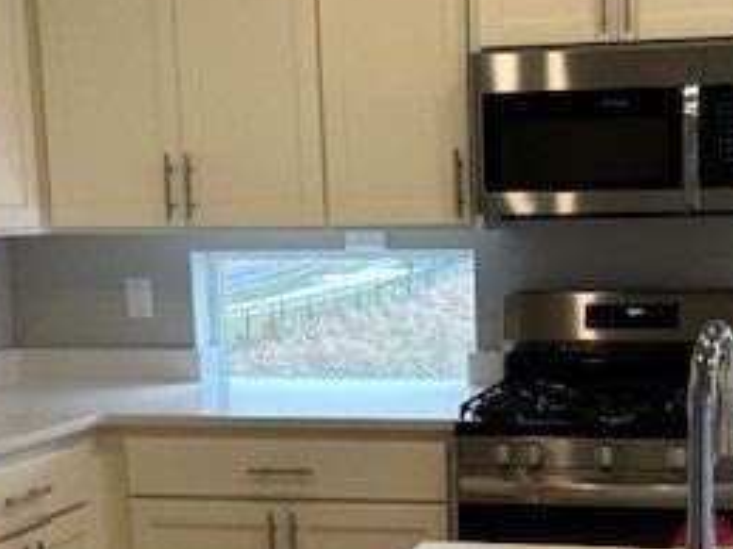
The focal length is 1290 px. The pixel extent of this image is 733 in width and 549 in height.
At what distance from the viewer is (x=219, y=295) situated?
420cm

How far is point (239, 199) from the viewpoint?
12.1ft

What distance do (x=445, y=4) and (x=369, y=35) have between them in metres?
0.22

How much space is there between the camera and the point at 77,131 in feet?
12.6

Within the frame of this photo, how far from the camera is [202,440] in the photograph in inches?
136

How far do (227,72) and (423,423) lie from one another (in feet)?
3.75

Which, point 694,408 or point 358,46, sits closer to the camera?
point 694,408

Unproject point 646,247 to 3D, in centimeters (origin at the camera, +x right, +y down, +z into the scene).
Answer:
(80, -8, 367)

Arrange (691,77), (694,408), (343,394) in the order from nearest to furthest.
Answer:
(694,408)
(691,77)
(343,394)

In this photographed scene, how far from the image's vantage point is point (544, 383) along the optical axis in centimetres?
361

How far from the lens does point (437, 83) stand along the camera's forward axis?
3509mm

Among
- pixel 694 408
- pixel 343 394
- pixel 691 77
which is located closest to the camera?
pixel 694 408

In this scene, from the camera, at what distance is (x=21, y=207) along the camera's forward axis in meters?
3.77

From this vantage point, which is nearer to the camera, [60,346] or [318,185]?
[318,185]

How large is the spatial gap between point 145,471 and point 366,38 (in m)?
1.29

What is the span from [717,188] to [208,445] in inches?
58.0

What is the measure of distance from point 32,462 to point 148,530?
43 cm

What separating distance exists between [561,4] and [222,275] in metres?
1.46

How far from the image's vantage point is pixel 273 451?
3401mm

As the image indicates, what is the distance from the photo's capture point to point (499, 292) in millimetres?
3825

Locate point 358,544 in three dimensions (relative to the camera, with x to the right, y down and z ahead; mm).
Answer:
(-23, 701, 3342)

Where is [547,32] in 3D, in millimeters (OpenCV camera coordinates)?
(465, -614, 3339)

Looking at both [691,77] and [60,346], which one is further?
[60,346]
